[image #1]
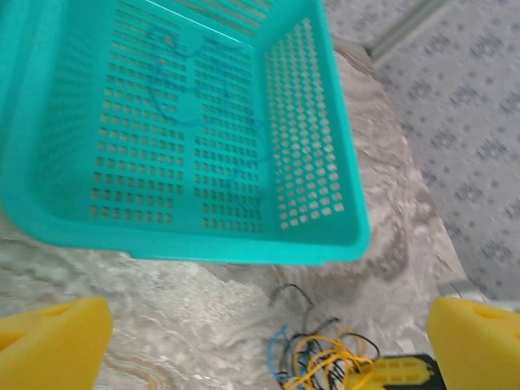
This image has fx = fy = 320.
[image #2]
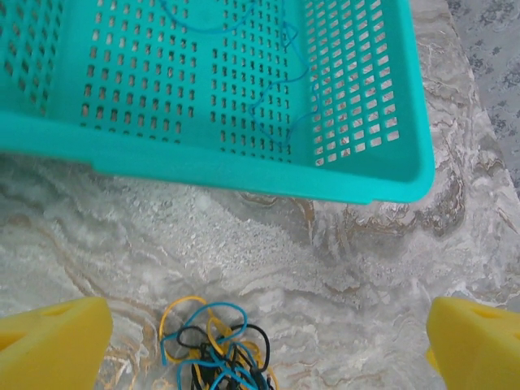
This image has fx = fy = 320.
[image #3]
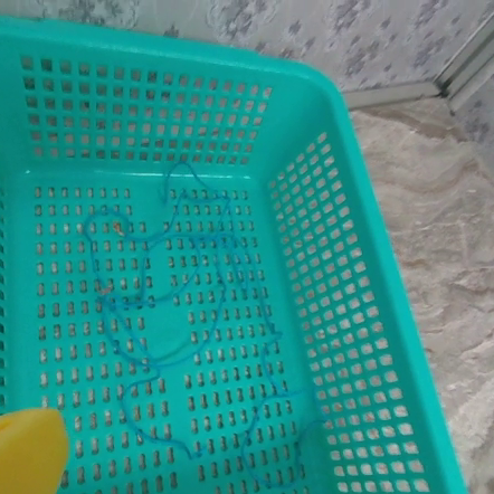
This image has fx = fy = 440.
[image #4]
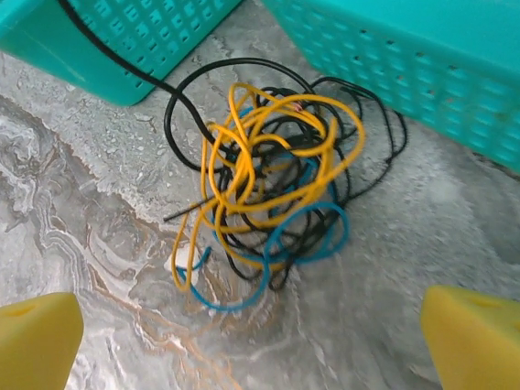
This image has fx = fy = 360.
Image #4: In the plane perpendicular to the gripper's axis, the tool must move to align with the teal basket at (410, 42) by 3.4 cm to the right and 6.4 cm up.
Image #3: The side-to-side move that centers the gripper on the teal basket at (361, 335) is 5.3 cm to the right.
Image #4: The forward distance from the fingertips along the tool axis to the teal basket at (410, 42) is 1.2 cm.
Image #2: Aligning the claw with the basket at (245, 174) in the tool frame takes 1.1 cm to the left and 1.8 cm up.
